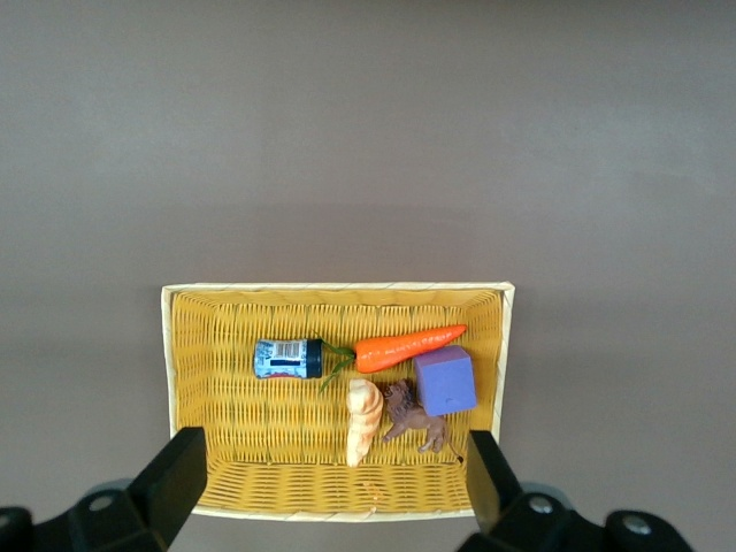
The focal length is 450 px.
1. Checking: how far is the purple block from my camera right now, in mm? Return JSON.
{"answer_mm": 509}
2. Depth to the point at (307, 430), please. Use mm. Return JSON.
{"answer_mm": 577}
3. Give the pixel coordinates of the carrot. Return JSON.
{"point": [408, 346]}
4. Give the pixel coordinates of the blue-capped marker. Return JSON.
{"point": null}
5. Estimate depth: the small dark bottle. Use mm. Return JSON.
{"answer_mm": 515}
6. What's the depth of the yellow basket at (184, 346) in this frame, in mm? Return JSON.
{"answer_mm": 515}
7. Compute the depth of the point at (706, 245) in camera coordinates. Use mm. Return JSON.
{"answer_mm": 559}
